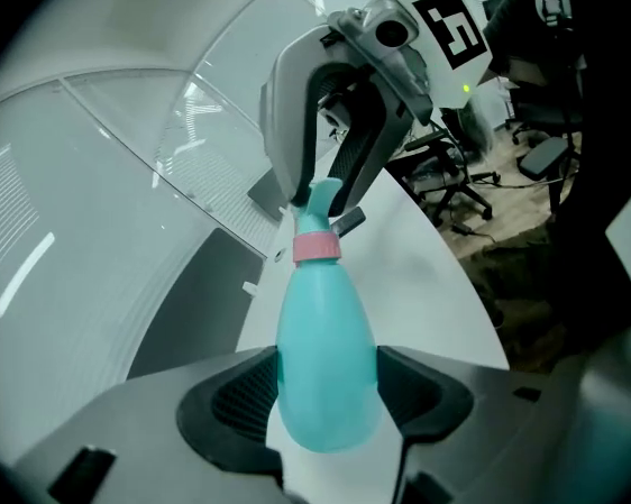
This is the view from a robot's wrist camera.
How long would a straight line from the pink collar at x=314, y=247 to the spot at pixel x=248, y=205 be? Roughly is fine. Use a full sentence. The distance from the pink collar at x=314, y=247 to the spot at pixel x=248, y=205 is 88 cm.
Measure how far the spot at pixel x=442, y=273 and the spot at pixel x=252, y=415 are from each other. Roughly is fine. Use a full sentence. Taking depth into account, the spot at pixel x=442, y=273 and the spot at pixel x=252, y=415 are 25 cm apart.
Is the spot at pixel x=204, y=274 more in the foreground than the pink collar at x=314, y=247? Nope
